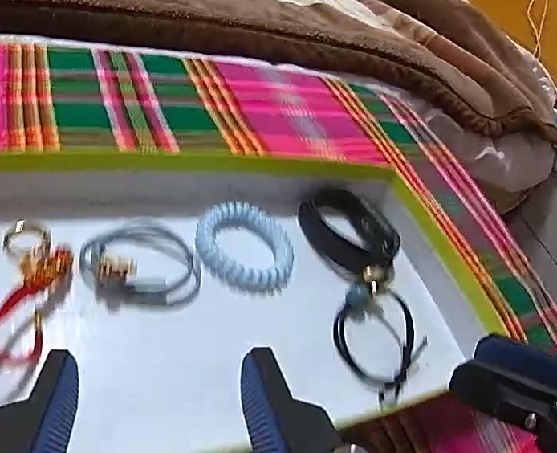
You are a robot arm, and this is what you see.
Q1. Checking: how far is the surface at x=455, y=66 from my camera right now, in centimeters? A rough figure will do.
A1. 89 cm.

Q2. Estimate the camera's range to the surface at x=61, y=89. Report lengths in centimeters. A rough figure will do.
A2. 31 cm.

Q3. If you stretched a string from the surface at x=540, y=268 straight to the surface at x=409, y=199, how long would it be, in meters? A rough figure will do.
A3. 0.83 m.

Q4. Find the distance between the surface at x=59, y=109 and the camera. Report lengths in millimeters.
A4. 290 mm.

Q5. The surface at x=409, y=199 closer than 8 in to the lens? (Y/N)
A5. N.

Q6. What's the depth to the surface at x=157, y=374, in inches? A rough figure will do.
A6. 7 in.

